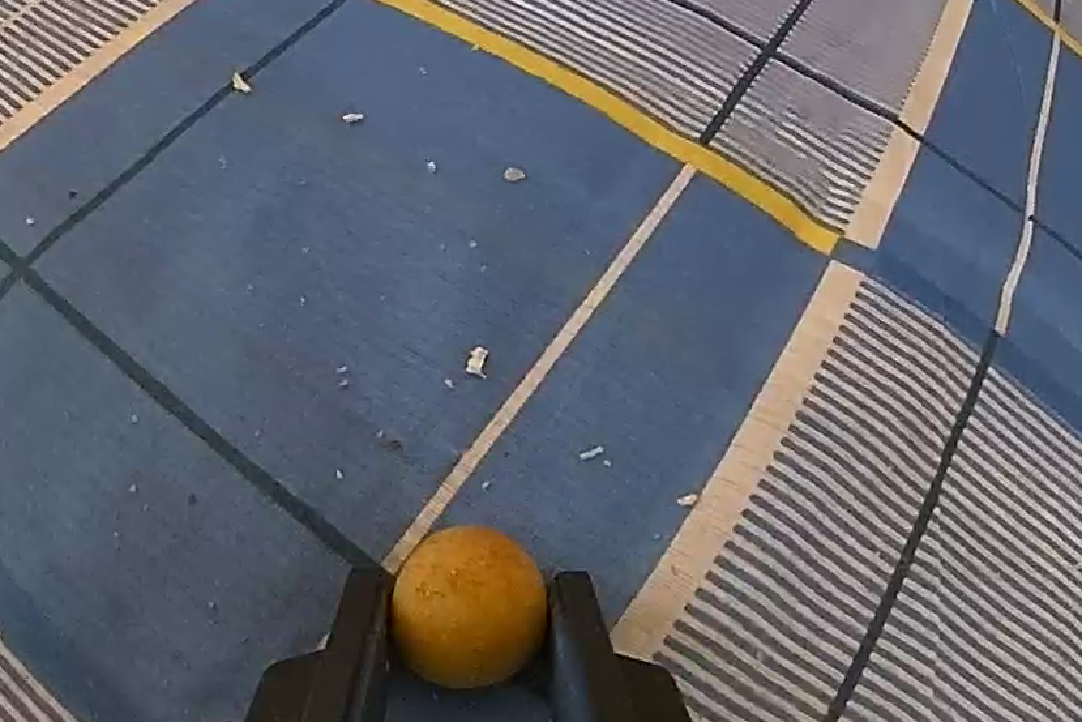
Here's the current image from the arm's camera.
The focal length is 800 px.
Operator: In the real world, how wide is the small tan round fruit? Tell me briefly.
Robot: Maybe 2.2 centimeters.
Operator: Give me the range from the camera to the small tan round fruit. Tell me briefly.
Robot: Roughly 10.6 centimeters.
